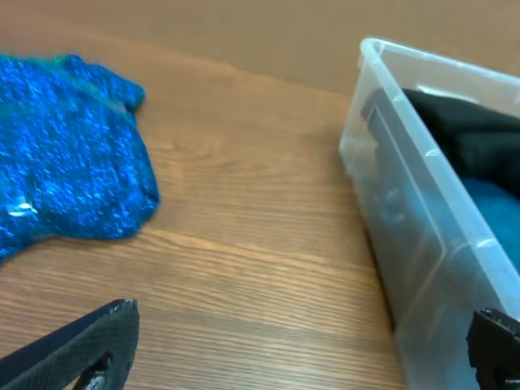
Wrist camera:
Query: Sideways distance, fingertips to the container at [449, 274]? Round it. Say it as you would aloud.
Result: Nine centimetres to the right.
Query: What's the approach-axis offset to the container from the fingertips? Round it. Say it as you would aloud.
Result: Ten centimetres.
